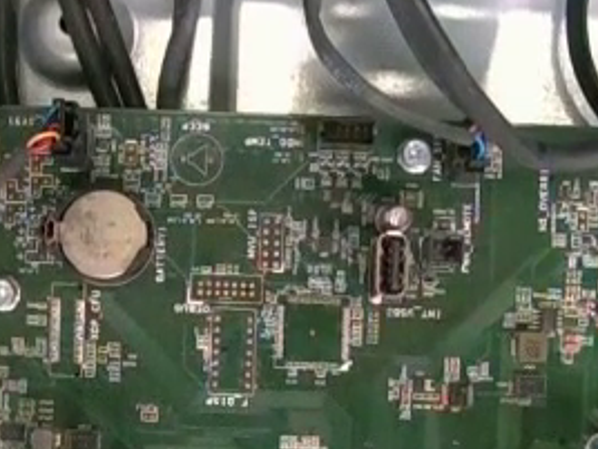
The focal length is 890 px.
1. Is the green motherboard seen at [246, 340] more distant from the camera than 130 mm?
yes
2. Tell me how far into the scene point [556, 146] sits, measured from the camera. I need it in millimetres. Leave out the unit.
201
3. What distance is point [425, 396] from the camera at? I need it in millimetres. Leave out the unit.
203
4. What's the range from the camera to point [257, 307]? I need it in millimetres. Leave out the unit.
206
